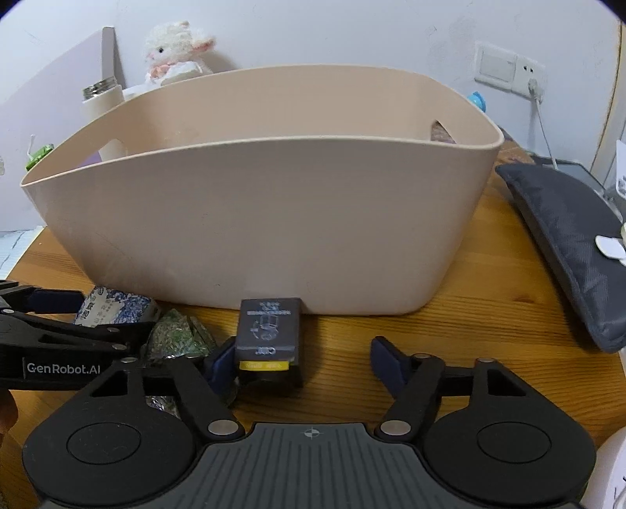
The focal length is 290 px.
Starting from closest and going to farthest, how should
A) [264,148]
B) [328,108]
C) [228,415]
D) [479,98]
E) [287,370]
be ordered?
1. [228,415]
2. [264,148]
3. [287,370]
4. [328,108]
5. [479,98]

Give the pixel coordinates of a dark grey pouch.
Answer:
(567, 243)

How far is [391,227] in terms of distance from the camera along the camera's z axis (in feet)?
0.368

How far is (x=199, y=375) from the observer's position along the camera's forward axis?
3.13 inches

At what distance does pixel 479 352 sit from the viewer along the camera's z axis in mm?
158

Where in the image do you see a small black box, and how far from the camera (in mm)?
[269,335], 138 mm

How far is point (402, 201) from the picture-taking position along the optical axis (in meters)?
0.101

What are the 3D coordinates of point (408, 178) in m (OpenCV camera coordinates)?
(0.034, -0.033, 0.093)

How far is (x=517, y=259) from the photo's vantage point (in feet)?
0.686

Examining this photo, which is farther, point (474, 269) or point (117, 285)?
point (474, 269)

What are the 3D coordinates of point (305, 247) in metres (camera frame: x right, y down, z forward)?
(-0.002, -0.012, 0.125)

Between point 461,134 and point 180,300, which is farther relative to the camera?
point 180,300

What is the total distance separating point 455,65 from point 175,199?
1.915 feet

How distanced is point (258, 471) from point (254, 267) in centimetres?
10.3

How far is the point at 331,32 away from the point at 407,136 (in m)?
0.367

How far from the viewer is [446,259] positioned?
13.5cm

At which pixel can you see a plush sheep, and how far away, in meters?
[176, 51], 0.369 meters

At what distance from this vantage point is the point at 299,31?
0.412 meters

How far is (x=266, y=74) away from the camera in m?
0.231

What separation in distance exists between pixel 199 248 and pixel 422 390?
110 mm
